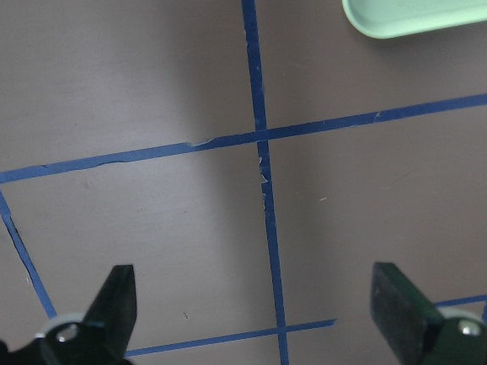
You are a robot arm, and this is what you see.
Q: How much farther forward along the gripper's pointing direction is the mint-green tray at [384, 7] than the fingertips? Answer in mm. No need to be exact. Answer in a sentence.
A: Measured along the approach axis, the fingertips are short of the mint-green tray by 173 mm.
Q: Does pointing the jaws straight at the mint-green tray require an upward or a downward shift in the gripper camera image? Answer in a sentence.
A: To aim directly at the mint-green tray, the end effector must shift, in its own camera frame, up.
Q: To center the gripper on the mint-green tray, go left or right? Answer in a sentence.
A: To reach the mint-green tray, the hand has to go right.
